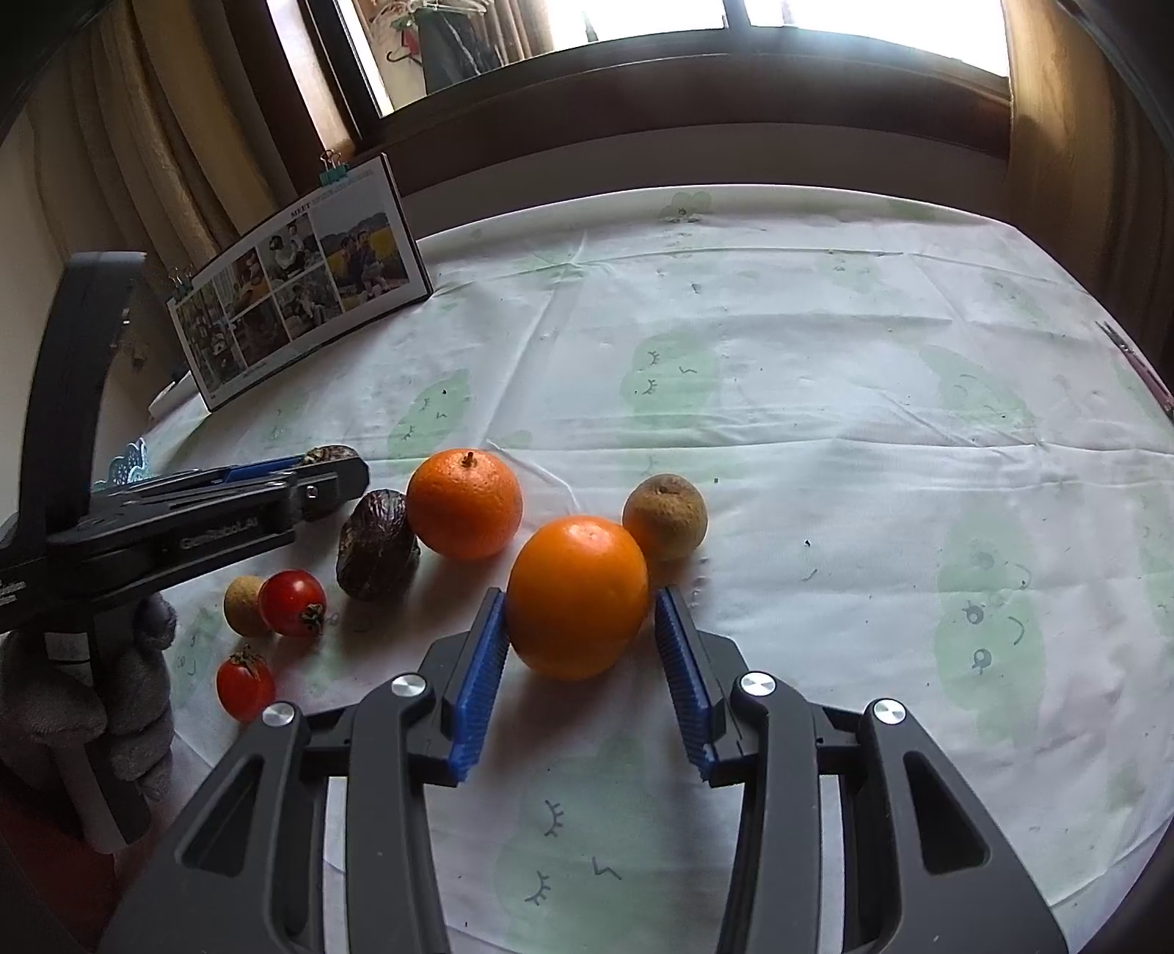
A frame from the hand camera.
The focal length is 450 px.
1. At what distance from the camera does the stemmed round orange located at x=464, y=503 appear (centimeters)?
13.8 centimeters
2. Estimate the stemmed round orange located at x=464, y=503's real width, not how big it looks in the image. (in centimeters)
4.0 centimeters
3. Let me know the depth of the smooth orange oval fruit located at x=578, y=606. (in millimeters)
104 millimeters
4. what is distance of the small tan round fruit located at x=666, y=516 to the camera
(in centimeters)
12.3 centimeters
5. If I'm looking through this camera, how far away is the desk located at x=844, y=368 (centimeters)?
17.5 centimeters
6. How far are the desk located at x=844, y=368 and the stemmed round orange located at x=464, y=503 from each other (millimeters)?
170 millimeters
